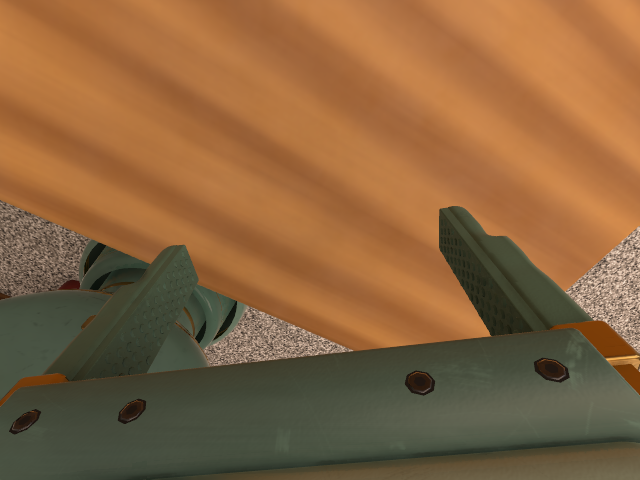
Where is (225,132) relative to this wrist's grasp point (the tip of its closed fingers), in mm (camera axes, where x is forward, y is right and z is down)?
(50, -52, -66)

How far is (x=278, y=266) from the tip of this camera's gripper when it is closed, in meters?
0.099

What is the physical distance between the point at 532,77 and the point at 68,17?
9.73 inches

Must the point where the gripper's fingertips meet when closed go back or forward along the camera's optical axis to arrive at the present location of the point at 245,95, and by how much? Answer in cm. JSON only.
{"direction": "forward", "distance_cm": 4.0}

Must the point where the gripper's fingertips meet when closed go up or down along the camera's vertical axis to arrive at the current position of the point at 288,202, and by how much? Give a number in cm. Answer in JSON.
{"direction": "up", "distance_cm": 2.7}

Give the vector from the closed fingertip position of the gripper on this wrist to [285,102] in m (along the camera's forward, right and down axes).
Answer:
(0.042, -0.016, -0.081)

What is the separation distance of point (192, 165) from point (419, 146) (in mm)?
139

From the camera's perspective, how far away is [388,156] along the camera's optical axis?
20.9 centimetres

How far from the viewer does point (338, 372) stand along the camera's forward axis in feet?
0.200

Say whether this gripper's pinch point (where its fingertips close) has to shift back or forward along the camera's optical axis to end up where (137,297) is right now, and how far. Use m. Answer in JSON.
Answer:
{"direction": "back", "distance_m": 0.034}

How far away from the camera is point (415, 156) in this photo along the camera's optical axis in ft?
0.684

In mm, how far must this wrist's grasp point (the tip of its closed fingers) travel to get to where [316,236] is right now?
83

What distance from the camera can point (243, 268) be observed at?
0.248 meters

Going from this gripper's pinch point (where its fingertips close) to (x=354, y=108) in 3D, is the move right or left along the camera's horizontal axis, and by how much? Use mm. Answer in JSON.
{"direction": "right", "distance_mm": 23}

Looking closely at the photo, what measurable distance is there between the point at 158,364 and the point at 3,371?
126mm

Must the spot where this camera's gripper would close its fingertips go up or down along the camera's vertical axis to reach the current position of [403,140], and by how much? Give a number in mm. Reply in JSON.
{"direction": "up", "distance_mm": 62}

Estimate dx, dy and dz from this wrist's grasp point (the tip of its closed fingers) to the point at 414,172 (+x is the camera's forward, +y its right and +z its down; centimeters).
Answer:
(6.1, 6.3, -4.5)

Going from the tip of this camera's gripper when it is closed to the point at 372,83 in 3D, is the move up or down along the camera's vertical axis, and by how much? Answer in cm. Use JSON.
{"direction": "up", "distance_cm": 8.9}

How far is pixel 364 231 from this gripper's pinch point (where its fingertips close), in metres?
0.088

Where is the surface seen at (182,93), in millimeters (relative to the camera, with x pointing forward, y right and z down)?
(192, -77, -82)
